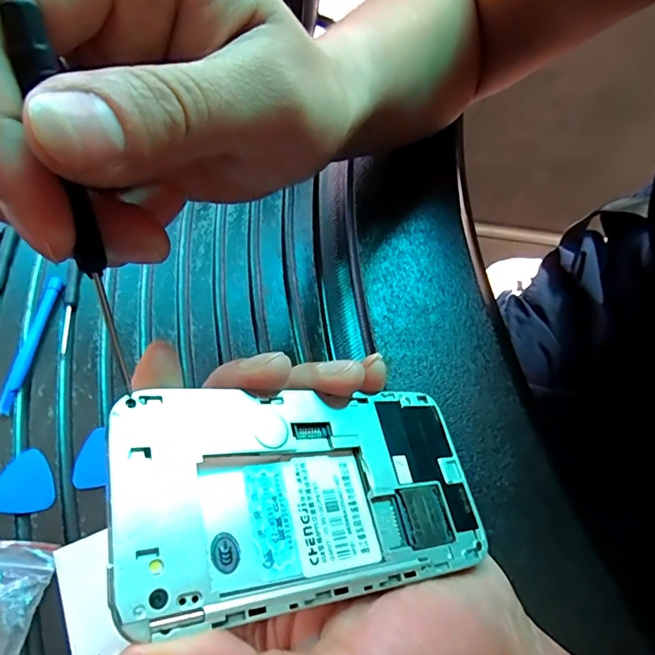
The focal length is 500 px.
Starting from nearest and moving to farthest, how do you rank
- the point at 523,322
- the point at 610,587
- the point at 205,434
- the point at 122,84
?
the point at 122,84
the point at 205,434
the point at 610,587
the point at 523,322

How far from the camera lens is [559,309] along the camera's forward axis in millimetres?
409

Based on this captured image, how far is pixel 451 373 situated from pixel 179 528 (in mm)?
187

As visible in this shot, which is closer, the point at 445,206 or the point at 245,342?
the point at 245,342

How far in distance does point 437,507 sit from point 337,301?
0.157m

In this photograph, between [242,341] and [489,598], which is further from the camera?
[242,341]

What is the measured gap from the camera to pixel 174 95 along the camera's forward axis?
10.2 centimetres

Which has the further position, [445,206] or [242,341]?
[445,206]

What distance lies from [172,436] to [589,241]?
410 millimetres

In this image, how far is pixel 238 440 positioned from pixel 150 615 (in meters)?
0.048

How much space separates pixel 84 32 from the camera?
4.06 inches

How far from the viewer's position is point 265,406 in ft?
0.492

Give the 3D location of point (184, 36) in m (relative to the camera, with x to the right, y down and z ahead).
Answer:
(-0.033, -0.067, 0.115)

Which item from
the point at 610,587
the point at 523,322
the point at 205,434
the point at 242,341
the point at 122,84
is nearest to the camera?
the point at 122,84

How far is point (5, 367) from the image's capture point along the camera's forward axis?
260mm

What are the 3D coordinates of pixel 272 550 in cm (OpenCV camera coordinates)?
(-1.5, 6.1, 13.2)

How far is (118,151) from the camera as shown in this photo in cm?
9.6

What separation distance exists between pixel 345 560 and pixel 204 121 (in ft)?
0.395

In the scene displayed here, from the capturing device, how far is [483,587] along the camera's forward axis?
0.153 m

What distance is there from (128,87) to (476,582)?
0.162m

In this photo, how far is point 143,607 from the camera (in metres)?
0.106

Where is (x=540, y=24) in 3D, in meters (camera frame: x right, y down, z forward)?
(0.117, -0.166, 0.282)

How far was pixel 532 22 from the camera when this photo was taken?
0.930 feet
